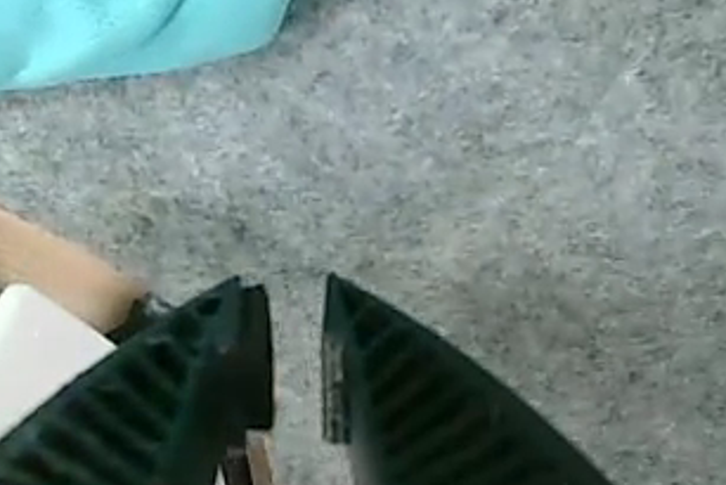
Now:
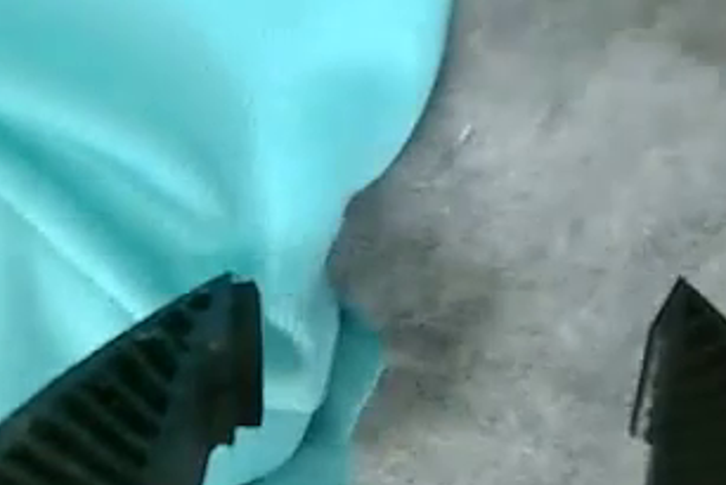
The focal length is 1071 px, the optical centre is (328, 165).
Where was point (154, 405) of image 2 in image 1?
on the gripper
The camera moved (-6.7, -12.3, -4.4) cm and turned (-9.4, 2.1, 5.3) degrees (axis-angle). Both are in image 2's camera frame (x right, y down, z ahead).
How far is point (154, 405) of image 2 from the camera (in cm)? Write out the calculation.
In image 1: it moves with the camera, so can't triangulate
Estimated depth ≈ 11.0 cm
